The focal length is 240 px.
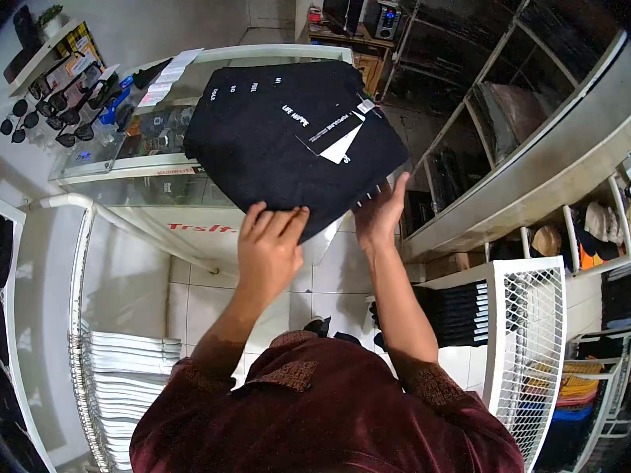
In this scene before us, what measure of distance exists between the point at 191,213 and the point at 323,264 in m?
0.895

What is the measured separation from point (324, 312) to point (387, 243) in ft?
3.844

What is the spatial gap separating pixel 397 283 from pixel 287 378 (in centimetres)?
21.2

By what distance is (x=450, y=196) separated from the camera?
1040 mm

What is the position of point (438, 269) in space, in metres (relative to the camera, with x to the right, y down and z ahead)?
(0.773, 0.207, 1.387)

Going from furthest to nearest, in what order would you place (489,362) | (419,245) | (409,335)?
(419,245), (489,362), (409,335)

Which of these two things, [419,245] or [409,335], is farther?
[419,245]

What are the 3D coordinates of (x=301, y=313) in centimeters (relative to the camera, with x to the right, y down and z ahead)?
(-8.3, 45.5, 139.0)

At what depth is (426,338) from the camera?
0.344m

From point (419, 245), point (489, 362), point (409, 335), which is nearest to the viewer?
point (409, 335)

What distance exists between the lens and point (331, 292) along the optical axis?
1.476 metres

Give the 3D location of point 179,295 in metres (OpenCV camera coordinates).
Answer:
(-0.860, 0.372, 1.333)

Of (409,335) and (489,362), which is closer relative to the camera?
(409,335)

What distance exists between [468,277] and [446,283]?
0.329 feet

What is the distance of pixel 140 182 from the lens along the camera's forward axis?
0.590m

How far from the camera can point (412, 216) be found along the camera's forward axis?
1.503 meters

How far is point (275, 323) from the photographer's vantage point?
1364 mm

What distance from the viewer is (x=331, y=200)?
0.374 metres

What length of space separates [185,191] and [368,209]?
52.6cm

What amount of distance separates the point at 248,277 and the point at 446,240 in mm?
1077

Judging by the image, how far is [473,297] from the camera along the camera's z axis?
615mm

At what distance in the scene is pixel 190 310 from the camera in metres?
1.315
